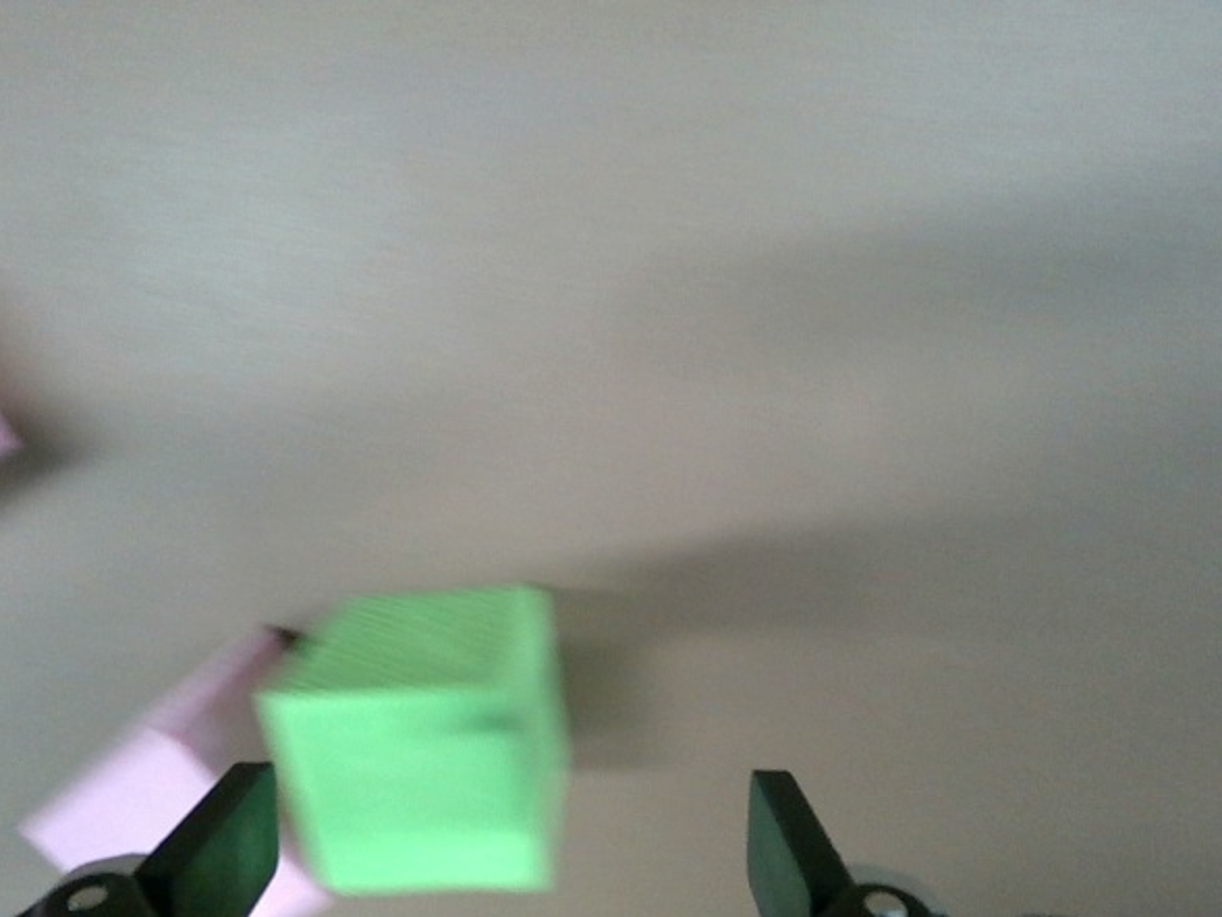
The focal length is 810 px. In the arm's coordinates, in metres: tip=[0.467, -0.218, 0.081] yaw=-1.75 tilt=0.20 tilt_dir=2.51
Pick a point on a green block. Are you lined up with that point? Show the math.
Green block: at (424, 770)
Spot straight below the gripper: (531, 735)
Offset right in the image ≈ -0.026 m
Offset up in the image ≈ -0.009 m
Image right, in the arm's axes = (cos(yaw), sin(yaw)) = (cos(-1.75), sin(-1.75)) = (-0.178, -0.984)
Image up, in the arm's axes = (-sin(yaw), cos(yaw)) = (0.984, -0.178)
Move = offset right × image right + offset up × image up = -0.026 × (-0.178, -0.984) + (-0.009) × (0.984, -0.178) = (-0.004, 0.027) m
New position = tip + move = (0.467, -0.218) + (-0.004, 0.027) = (0.463, -0.191) m
Length of the move = √((-0.004)² + 0.027²) = 0.027 m
Lined up (within 0.02 m)? 0.027 ≥ 0.02, so no
